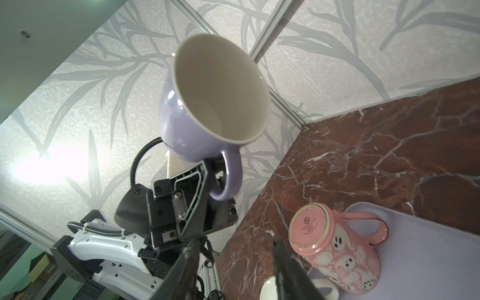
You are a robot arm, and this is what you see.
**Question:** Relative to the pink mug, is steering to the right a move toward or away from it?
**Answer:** Toward.

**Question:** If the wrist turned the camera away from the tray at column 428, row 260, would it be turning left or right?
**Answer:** Left.

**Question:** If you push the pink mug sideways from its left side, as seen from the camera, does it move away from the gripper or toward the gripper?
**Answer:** Away from the gripper.

